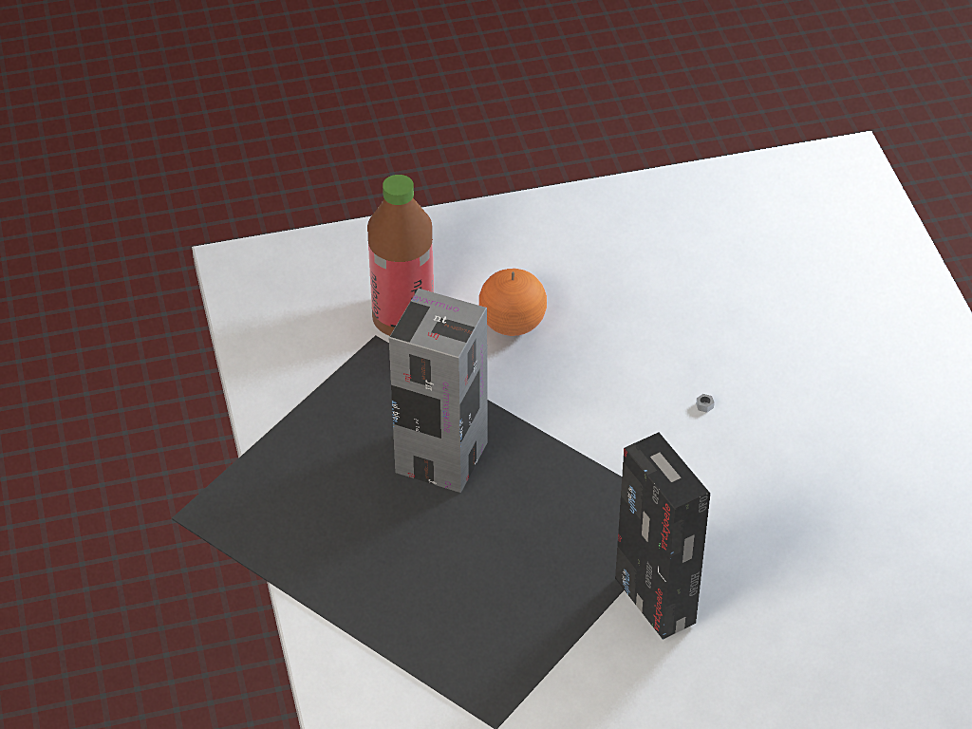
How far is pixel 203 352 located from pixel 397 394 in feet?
4.158

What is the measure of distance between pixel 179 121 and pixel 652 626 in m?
1.852

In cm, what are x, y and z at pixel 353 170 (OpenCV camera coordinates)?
(-21.1, -31.0, 359.1)

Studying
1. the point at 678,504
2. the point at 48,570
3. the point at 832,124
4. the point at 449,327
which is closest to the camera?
the point at 678,504

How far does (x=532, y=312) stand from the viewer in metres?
2.274

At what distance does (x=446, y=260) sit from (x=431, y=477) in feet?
1.022

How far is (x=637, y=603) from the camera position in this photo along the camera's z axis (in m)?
2.069

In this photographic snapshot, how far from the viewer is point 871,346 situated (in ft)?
7.550

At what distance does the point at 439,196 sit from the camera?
3549 mm

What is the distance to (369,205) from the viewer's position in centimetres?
353.5

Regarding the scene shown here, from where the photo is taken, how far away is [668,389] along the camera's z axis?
226.2cm

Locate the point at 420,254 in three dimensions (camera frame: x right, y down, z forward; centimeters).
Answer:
(-6.5, -10.9, 223.3)

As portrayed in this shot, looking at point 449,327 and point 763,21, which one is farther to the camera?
point 763,21

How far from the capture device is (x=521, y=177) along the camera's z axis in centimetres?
357.9

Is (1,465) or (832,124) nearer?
(1,465)

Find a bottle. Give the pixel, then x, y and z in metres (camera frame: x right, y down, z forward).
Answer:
(398, 252), at (-0.087, -0.110, 2.221)

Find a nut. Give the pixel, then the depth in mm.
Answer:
(707,400), 2246 mm

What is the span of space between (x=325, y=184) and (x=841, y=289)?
137.9 cm

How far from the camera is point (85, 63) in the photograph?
377.3 cm
